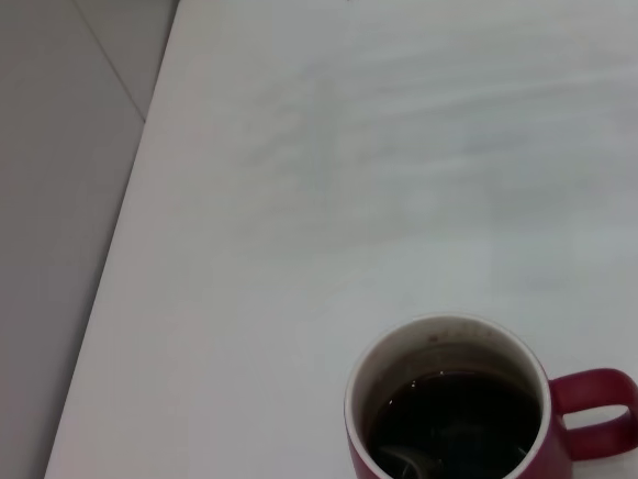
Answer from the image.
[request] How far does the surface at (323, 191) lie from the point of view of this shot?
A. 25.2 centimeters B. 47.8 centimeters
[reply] B
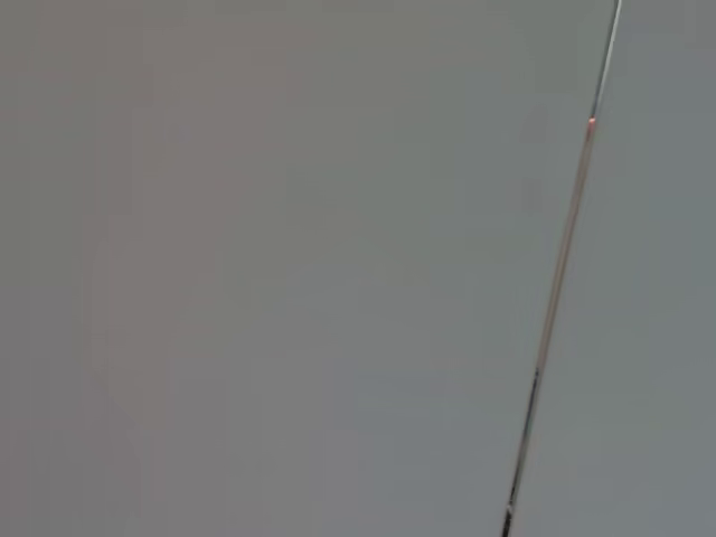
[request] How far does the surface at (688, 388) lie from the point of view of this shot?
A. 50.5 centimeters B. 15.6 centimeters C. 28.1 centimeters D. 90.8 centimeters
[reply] C
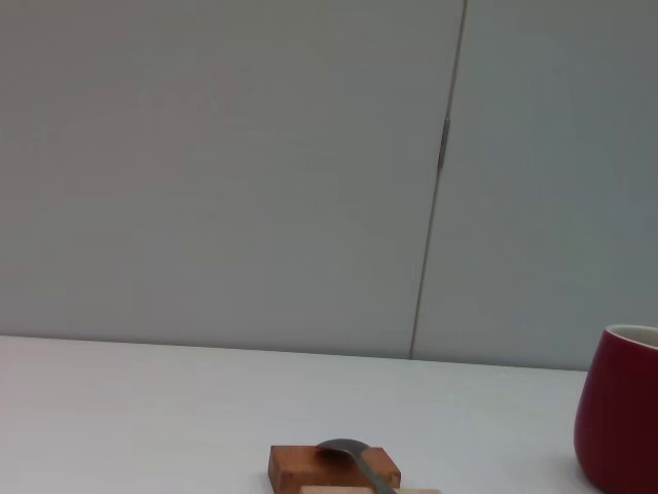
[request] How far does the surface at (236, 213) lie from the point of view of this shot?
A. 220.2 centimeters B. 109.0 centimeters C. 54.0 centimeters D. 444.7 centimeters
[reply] C
